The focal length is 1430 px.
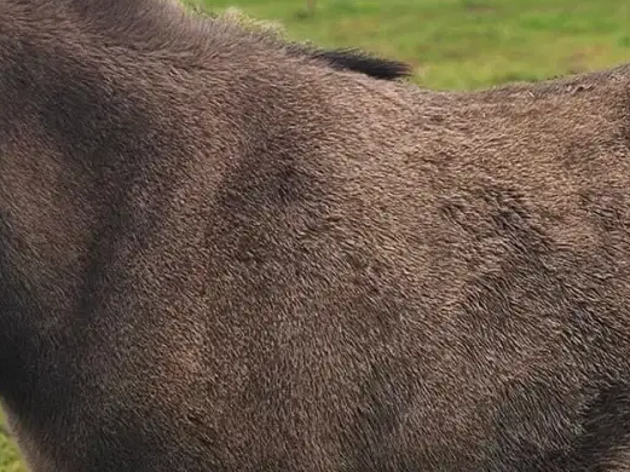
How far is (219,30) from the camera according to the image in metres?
3.65

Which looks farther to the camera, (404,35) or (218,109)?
(404,35)

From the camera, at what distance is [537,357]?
126 inches

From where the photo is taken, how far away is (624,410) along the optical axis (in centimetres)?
320

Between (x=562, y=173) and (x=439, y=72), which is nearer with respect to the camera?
(x=562, y=173)

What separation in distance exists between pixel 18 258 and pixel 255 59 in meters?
0.79

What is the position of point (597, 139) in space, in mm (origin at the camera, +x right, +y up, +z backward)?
(684, 232, -3452)

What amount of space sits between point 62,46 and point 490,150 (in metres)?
1.04

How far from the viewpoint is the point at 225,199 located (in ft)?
10.8

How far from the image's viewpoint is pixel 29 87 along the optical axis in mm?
3307

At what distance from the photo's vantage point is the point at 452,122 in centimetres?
354

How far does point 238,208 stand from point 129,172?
27cm

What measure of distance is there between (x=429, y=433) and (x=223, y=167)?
78 cm

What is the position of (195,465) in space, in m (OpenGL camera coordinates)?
(-0.26, -0.49, -3.07)

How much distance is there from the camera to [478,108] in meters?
3.60

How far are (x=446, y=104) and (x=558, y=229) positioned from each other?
497 millimetres

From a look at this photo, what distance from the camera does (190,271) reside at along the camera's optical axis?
3208 mm

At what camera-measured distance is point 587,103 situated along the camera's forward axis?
3551 millimetres

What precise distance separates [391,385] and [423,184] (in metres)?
0.50

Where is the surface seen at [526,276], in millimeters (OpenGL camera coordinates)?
(485, -93, -3266)
